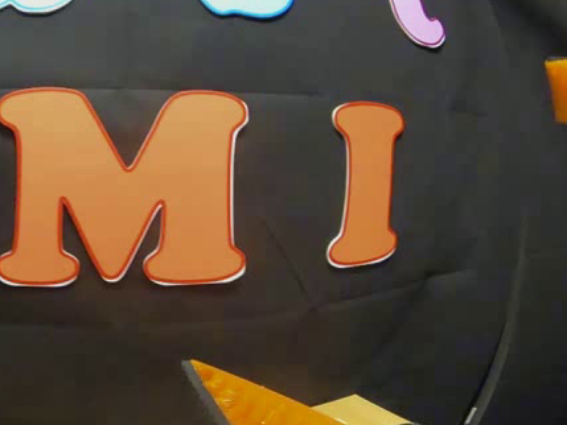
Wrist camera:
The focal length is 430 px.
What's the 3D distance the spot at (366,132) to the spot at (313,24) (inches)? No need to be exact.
9

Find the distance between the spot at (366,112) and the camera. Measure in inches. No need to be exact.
29

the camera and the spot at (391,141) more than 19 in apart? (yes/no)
yes

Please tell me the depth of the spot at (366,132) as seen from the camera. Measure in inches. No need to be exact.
29

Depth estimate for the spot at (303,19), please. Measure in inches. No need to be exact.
27

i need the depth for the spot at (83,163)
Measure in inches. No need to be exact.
21

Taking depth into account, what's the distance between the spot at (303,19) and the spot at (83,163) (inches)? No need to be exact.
18

